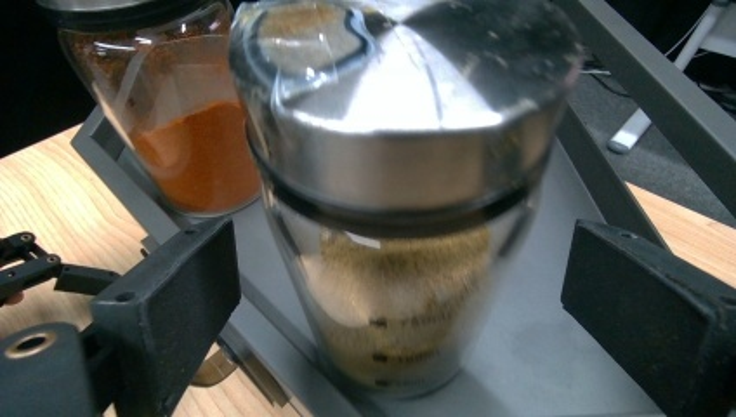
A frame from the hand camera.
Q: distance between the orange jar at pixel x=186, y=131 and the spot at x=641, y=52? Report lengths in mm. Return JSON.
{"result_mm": 252}
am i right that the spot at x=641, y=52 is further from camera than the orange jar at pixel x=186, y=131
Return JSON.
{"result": true}
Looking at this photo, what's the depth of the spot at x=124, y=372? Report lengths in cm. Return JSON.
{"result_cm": 6.2}
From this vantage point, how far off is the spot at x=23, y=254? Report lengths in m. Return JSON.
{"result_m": 0.269}
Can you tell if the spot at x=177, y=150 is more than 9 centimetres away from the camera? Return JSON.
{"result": true}
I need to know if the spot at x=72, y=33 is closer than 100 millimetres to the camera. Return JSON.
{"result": false}
